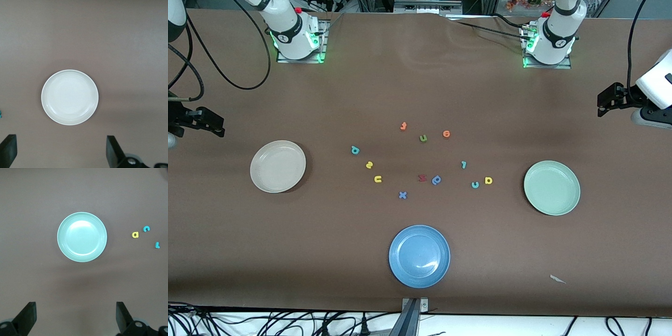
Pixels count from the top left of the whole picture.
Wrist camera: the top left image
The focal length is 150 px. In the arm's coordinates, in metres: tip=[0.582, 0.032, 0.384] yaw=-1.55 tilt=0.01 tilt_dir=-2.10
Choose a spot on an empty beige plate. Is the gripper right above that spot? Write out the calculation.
Empty beige plate: at (69, 97)
Going straight down, the gripper lands at: (67, 86)
Error right in the image ≈ 0.005 m
Error up in the image ≈ -0.038 m
Image right, in the arm's axes = (cos(yaw), sin(yaw)) = (cos(-1.55), sin(-1.55)) = (0.021, -1.000)
Image up, in the arm's axes = (-sin(yaw), cos(yaw)) = (1.000, 0.021)
Move = error right × image right + error up × image up = 0.005 × (0.021, -1.000) + (-0.038) × (1.000, 0.021) = (-0.038, -0.006) m
Target = tip + move = (0.582, 0.032) + (-0.038, -0.006) = (0.544, 0.026) m
Distance to move = √((-0.038)² + (-0.006)²) = 0.038 m
Lined up (within 0.02 m)? 0.038 ≥ 0.02, so no
